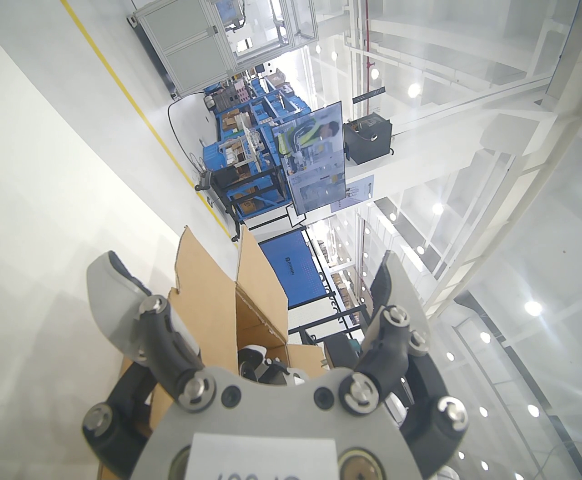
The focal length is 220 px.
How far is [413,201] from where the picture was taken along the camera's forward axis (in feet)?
16.22

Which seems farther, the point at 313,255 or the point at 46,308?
the point at 313,255

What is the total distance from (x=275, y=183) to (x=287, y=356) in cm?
275.7

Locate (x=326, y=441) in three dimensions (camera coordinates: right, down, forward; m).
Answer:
(0.011, 0.046, 0.048)

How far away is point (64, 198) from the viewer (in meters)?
0.26

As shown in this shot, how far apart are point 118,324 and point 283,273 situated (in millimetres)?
3765

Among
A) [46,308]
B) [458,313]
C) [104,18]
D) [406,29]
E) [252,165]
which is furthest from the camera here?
[458,313]

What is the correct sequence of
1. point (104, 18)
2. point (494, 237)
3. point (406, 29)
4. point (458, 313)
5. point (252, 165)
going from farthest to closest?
point (458, 313)
point (494, 237)
point (406, 29)
point (252, 165)
point (104, 18)

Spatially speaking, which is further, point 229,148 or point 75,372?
point 229,148

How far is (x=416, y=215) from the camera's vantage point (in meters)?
4.97

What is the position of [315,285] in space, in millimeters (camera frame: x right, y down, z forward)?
(617, 684, 3572)

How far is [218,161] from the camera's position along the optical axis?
3.08m

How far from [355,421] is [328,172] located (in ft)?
11.25

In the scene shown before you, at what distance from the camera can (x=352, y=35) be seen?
4.32m

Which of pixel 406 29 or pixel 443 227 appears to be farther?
pixel 443 227

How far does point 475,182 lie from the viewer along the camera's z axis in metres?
3.99

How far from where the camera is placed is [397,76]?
13.906 ft

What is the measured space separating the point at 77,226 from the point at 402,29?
5.67m

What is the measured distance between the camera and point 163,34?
227.5 centimetres

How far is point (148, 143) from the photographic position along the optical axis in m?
1.81

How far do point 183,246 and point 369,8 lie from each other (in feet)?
20.56

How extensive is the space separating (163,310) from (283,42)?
4.02 meters

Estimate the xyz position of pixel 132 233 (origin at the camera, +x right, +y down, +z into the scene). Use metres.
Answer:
(-0.245, -0.017, 0.358)
